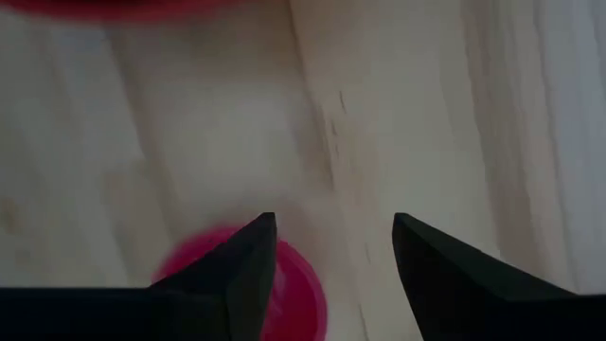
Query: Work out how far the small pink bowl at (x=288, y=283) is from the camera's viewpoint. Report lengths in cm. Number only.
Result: 24.2
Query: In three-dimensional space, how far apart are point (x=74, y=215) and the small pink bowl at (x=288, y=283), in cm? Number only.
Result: 18.6
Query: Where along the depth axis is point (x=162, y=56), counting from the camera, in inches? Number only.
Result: 8.9
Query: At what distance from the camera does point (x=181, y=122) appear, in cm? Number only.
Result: 23.2
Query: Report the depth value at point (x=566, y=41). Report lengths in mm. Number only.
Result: 198
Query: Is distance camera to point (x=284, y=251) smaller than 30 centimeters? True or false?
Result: true
